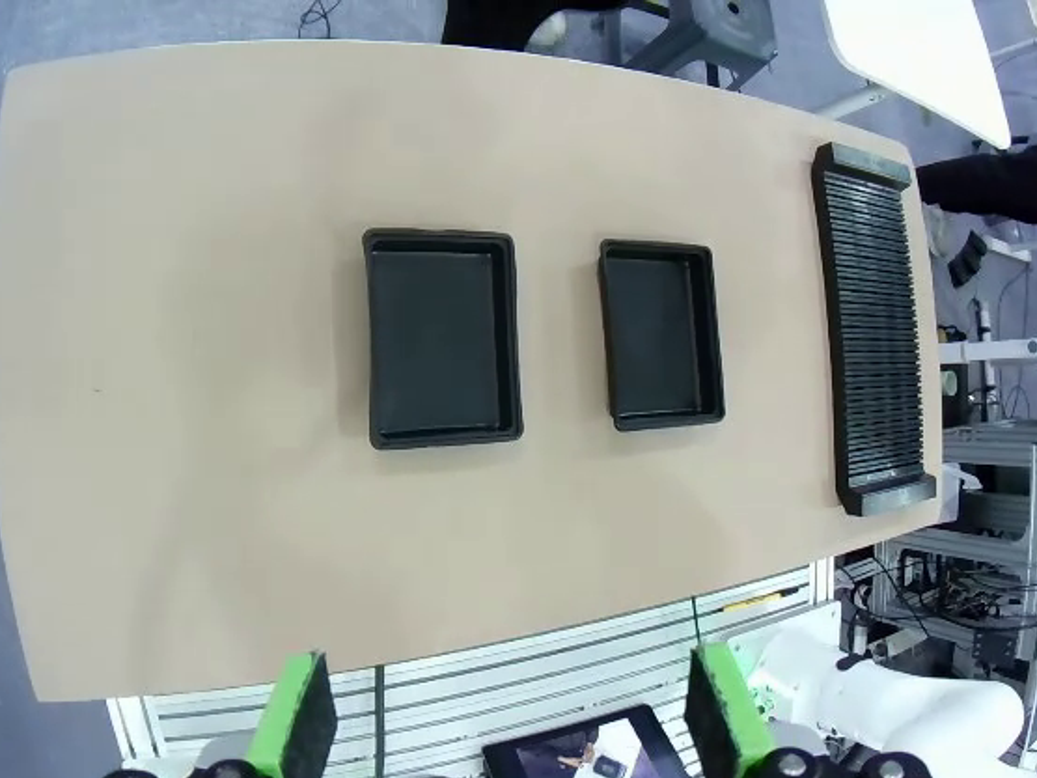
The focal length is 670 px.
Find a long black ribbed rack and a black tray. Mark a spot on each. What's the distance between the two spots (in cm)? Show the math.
Long black ribbed rack: at (858, 187), depth ≈ 76.9 cm
Black tray: at (444, 387), depth ≈ 60.7 cm
Gap in the image plane ≈ 60.8 cm
Depth gap = 76.9 − 60.7 = 16.2 cm
Total distance = √(gap in the image plane² + depth gap²) = √(60.8² + 16.2²) = 62.9 cm
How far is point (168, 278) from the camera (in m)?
0.51
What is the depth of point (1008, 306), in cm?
238.0
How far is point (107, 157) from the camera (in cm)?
47.7
